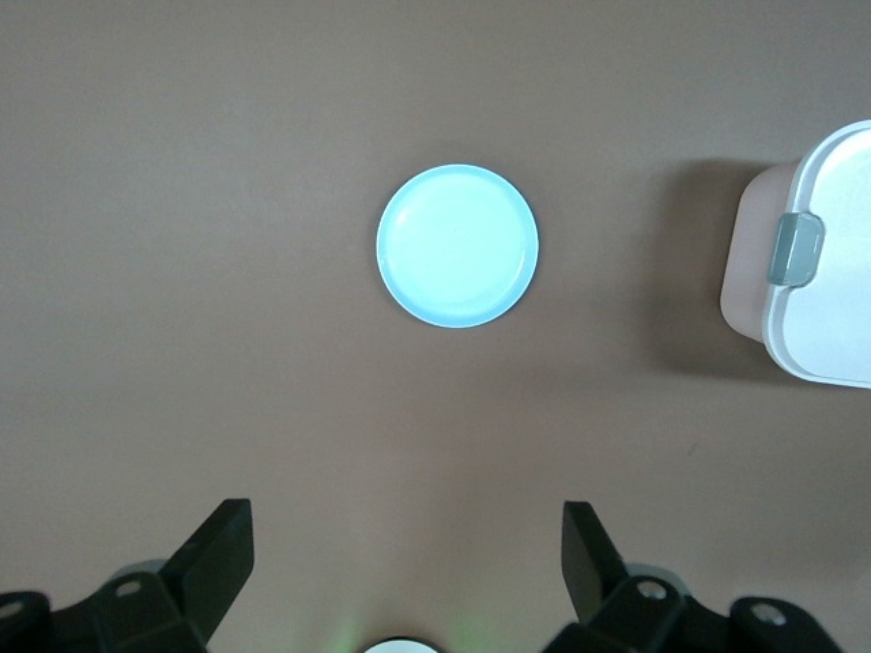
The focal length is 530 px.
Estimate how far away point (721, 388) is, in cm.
65.2
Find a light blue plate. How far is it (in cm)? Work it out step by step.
Pixel: (457, 234)
Endpoints: (457, 165), (457, 327)
Apparent span = 327 - 165 = 162 px
Real span ≈ 18.4 cm
Depth = focal length * real span / apparent span = 530 * 18.4 / 162 = 60.2 cm
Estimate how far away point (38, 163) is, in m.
0.599
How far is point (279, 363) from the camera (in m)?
0.644
